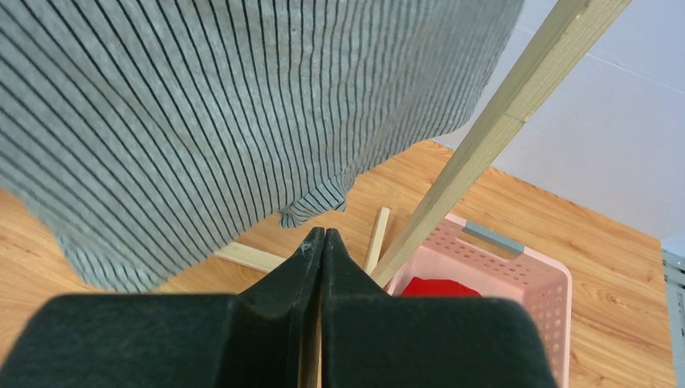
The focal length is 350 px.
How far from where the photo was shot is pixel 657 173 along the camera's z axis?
496mm

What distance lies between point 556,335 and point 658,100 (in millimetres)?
314

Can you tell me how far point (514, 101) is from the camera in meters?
0.15

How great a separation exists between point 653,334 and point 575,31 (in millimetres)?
587

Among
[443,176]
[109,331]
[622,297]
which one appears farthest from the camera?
[622,297]

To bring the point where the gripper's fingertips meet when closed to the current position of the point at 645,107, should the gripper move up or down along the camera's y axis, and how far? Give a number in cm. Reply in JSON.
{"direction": "up", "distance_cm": 12.6}

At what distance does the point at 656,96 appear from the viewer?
1.383 ft

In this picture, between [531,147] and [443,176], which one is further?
[531,147]

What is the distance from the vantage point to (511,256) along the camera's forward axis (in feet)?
1.48

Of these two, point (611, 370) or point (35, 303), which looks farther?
point (611, 370)

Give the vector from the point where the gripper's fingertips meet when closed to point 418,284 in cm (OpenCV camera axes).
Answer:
(10.7, 9.9, 29.7)

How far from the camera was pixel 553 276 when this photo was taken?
0.44 metres

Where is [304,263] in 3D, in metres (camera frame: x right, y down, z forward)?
(-0.010, 0.021, 0.101)

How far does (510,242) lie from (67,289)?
548 mm

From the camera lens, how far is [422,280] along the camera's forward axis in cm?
45.4

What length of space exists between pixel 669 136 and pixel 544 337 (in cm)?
31.1

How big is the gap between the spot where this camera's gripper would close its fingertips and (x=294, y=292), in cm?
6.9

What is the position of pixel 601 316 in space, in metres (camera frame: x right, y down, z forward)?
(0.380, 0.180, 0.498)

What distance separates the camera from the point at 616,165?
20.18 inches

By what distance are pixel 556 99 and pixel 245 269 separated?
482mm

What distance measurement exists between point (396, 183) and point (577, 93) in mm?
274

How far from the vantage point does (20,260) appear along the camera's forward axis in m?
0.42

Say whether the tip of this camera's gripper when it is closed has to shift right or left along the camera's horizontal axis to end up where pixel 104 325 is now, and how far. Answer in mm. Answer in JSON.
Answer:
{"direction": "left", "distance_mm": 16}

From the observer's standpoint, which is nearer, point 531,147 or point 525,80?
point 525,80

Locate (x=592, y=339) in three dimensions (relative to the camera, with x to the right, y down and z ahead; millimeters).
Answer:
(352, 206, 478)

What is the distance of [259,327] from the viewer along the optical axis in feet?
0.14

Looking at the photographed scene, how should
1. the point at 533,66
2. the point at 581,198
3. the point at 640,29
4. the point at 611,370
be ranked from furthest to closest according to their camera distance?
the point at 581,198 → the point at 611,370 → the point at 640,29 → the point at 533,66
